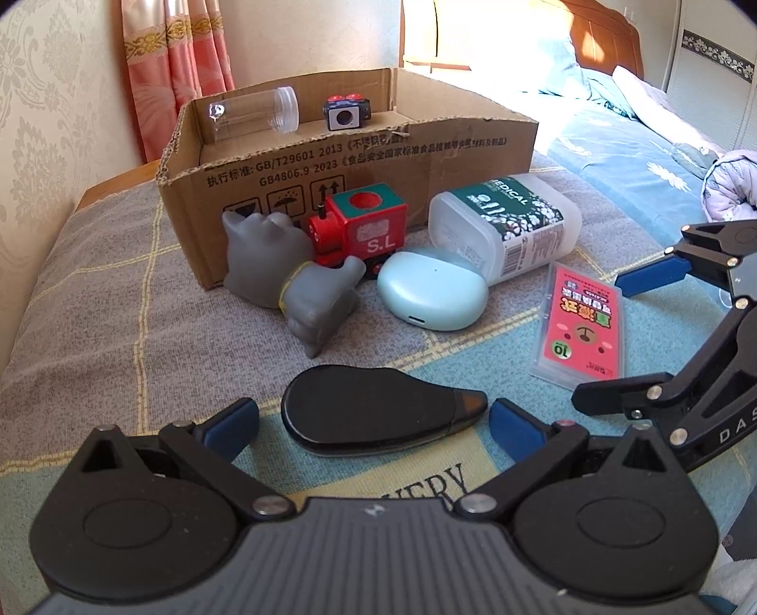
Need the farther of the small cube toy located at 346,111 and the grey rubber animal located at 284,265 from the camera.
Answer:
the small cube toy
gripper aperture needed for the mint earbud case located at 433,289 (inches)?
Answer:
about 2.3 inches
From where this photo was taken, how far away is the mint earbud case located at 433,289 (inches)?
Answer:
about 6.7 inches
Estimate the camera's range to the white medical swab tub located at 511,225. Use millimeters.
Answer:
about 176 millimeters
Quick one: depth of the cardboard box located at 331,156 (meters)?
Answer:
about 0.170 meters
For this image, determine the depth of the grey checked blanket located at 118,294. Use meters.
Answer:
about 0.192 meters
